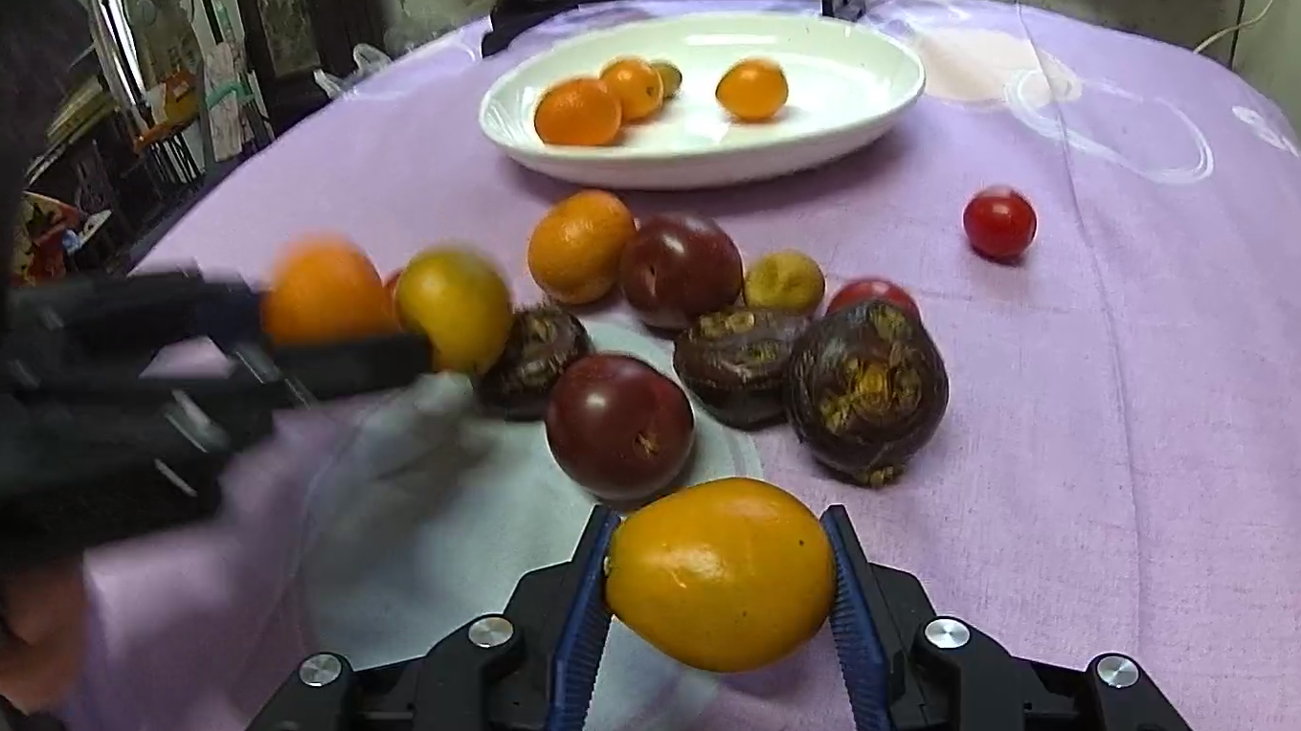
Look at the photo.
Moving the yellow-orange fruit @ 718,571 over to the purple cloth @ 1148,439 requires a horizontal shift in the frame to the right.
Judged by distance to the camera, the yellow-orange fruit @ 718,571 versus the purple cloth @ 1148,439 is closer.
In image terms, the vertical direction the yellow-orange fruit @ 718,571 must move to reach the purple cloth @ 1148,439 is up.
